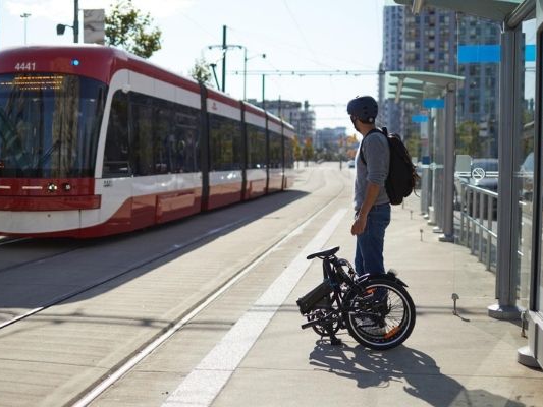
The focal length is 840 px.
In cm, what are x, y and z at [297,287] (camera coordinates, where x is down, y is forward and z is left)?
(91, 906, -29)

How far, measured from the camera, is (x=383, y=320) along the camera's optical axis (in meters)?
6.12

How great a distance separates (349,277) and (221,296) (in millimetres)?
2602

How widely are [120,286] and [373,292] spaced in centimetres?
389

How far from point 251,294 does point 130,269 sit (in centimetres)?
245

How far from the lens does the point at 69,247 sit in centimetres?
1312

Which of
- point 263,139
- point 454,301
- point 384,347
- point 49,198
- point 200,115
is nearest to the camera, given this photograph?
point 384,347

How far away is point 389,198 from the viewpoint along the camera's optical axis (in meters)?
6.17

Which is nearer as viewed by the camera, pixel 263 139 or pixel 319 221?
pixel 319 221

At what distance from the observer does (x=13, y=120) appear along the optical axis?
40.4 feet

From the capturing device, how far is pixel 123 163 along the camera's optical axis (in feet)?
44.3

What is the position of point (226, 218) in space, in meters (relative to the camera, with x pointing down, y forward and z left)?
(0.35, 19.82, 1.06)

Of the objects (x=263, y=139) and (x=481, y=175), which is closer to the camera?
(x=481, y=175)

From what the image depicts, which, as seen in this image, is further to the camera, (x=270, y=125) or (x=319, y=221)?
(x=270, y=125)

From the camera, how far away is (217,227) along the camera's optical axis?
17.2 meters

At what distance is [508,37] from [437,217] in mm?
9869

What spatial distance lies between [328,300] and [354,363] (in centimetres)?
61

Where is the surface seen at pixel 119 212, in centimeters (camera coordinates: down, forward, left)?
(14, 1340, 244)

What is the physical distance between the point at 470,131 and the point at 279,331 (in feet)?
10.9

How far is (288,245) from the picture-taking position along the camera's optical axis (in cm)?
1354

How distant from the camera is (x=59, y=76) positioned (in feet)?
40.7

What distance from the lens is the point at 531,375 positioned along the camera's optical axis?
5.48m

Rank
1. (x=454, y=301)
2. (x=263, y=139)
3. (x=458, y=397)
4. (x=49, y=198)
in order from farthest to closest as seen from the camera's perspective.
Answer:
(x=263, y=139) → (x=49, y=198) → (x=454, y=301) → (x=458, y=397)
